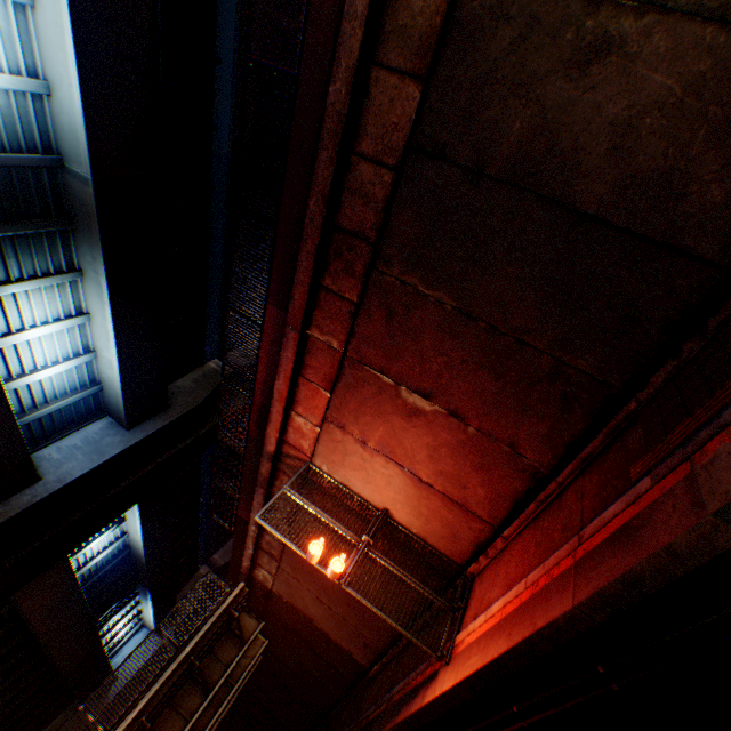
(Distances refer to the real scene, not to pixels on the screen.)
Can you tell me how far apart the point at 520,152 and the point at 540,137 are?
0.28 m

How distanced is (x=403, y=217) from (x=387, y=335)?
218cm

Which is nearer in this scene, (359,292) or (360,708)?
(359,292)

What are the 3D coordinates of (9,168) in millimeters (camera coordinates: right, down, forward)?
(-9636, -5336, 9898)

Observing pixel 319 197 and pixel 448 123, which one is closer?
pixel 448 123

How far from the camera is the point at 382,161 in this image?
5859 mm

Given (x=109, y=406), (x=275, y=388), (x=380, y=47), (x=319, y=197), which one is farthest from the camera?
(x=109, y=406)

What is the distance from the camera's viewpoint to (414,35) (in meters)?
4.98

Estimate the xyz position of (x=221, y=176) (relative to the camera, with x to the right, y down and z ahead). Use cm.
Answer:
(-698, -913, 1766)

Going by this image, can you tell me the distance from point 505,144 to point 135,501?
20887mm

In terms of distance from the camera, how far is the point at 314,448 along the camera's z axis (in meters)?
9.78

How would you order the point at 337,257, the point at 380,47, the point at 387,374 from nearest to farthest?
the point at 380,47
the point at 337,257
the point at 387,374

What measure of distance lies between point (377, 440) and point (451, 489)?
196cm

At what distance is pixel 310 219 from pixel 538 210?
3.83 m

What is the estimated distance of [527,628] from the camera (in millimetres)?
5023

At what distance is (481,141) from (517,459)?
5435mm

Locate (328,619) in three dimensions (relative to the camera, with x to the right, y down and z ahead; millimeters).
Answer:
(-1373, 9398, 13516)

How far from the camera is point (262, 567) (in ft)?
46.8

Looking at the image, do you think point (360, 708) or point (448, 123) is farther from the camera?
point (360, 708)

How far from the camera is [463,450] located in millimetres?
7484

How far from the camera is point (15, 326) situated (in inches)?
469

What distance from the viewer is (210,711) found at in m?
14.6

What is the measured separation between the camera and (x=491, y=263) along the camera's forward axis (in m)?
5.75
